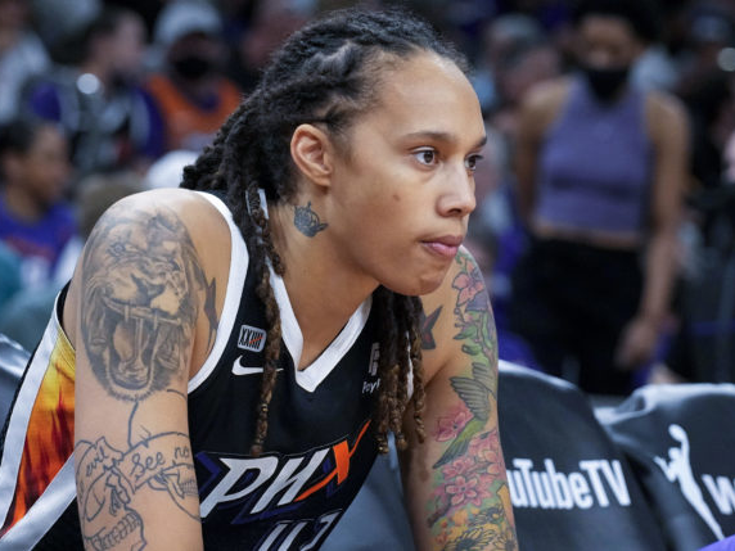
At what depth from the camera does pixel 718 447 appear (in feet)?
20.9

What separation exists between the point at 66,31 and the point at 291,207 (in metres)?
13.1

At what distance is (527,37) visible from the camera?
18775mm

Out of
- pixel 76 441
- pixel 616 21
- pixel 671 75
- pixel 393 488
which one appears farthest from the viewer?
pixel 671 75

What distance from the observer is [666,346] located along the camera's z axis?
45.6 feet

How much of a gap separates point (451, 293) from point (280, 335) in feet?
2.00

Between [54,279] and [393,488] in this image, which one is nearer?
[393,488]

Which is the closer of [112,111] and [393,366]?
[393,366]

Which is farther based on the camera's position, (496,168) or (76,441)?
(496,168)

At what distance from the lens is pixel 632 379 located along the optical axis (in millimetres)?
11696

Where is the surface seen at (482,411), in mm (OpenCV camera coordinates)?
(193, 229, 4770)

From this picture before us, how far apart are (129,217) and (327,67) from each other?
0.40 m

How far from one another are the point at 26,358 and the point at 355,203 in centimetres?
175

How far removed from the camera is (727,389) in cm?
667

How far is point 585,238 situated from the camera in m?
11.4

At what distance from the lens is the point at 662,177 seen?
11526 millimetres

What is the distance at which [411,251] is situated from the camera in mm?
4197

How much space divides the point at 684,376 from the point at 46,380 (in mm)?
6128

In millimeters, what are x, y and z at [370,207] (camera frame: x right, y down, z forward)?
(5, -101, 4208)

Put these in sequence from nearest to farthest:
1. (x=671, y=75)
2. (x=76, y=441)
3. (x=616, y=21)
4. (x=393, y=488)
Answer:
(x=76, y=441)
(x=393, y=488)
(x=616, y=21)
(x=671, y=75)

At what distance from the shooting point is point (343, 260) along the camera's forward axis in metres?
4.38

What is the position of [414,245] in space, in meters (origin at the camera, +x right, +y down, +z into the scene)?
(0.07, -0.04, 4.19)

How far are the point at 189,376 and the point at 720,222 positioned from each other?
26.2 feet
